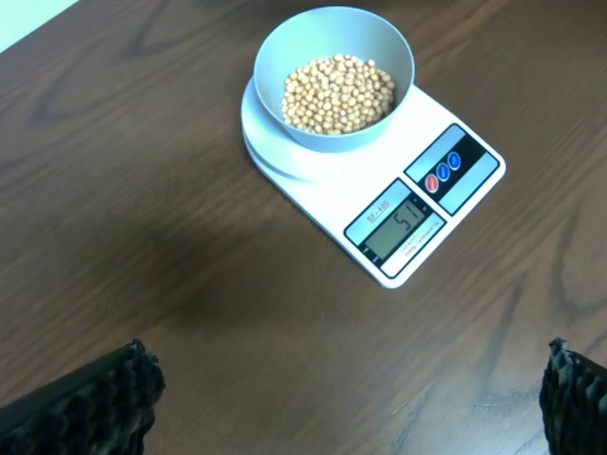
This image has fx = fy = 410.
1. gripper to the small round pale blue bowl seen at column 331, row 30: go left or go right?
left
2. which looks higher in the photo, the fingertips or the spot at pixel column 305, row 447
the fingertips
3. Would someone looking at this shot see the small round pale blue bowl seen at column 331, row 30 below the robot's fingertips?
no
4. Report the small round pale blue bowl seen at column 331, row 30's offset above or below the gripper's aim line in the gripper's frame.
7.0 cm up
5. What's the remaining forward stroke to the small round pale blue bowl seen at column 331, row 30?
30.5 cm
